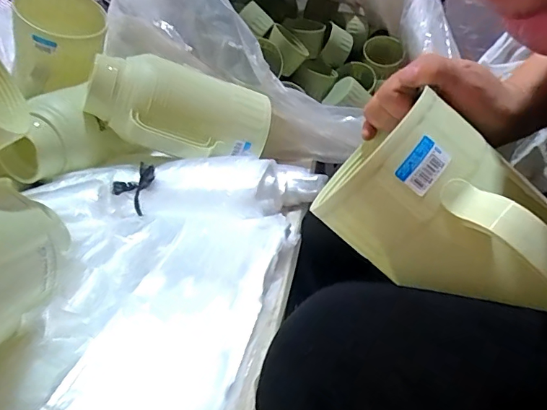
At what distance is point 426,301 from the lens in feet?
0.955

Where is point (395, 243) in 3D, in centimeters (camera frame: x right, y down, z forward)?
(8.8, 2.8, 32.5)

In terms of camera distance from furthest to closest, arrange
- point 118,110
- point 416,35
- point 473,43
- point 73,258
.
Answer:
point 473,43 > point 416,35 > point 118,110 > point 73,258

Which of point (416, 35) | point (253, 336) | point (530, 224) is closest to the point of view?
point (530, 224)

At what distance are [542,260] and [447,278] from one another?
0.067 m

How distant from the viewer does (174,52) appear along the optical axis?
738 millimetres

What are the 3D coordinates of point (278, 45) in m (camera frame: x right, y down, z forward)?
(0.011, -0.334, 0.943)

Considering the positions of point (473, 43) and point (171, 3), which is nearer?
point (171, 3)

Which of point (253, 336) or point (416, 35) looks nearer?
point (253, 336)

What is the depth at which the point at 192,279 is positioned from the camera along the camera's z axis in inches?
16.59

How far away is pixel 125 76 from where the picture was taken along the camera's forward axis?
59.5 cm

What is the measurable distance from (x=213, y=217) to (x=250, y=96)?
24.0 centimetres

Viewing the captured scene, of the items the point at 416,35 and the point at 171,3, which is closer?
the point at 171,3

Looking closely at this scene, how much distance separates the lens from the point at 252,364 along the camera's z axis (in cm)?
33.0

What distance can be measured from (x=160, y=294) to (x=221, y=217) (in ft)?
0.405

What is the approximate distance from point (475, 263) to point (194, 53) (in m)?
0.585

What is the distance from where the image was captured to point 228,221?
48.9cm

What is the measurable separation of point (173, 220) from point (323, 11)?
908mm

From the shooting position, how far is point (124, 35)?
0.753 meters

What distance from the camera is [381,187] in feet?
1.006

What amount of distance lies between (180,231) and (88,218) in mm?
126

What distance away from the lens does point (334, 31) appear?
1.047 meters

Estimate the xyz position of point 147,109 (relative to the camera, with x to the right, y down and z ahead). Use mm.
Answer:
(-163, -124, 584)
